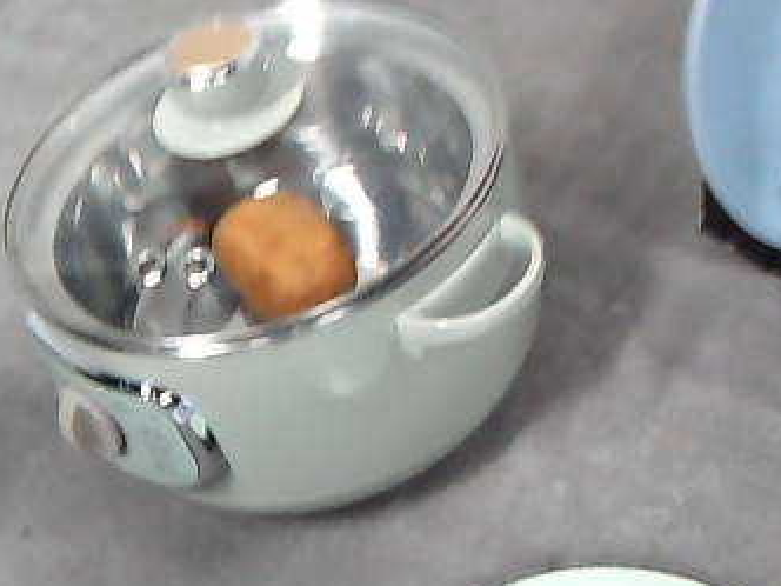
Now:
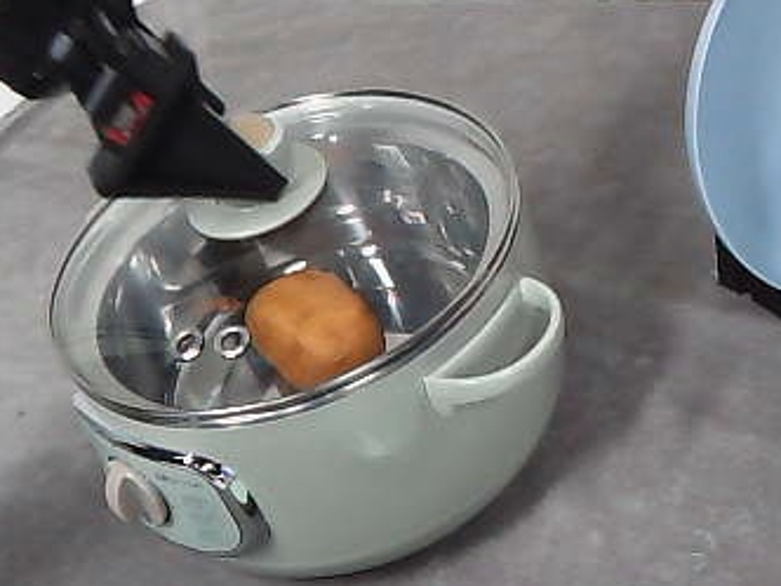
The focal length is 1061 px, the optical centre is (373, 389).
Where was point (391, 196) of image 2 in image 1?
[371, 119]
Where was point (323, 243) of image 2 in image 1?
[297, 166]
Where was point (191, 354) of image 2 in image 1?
[153, 277]
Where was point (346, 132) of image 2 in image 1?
[328, 48]
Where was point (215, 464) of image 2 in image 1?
[173, 396]
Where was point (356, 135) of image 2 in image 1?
[337, 51]
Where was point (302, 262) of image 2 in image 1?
[273, 185]
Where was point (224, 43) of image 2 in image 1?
out of view
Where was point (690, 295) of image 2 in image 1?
[672, 240]
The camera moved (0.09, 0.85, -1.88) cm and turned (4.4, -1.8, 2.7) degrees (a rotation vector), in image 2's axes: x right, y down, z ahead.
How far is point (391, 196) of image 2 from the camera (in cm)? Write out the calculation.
Match in image 1: (371, 119)
Lens distortion: small
Without the rotation = (371, 119) rotated by (-4.4, 1.8, -2.7) degrees = (393, 204)
Shift in y = 204 - 196 = 8 px, too small to triangulate
Depth ≈ 57.3 cm
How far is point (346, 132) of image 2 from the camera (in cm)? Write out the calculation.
Match in image 1: (328, 48)
Lens distortion: small
Without the rotation = (328, 48) rotated by (-4.4, 1.8, -2.7) degrees = (348, 138)
Shift in y = 138 - 132 = 6 px, too small to triangulate
Depth ≈ 56.8 cm
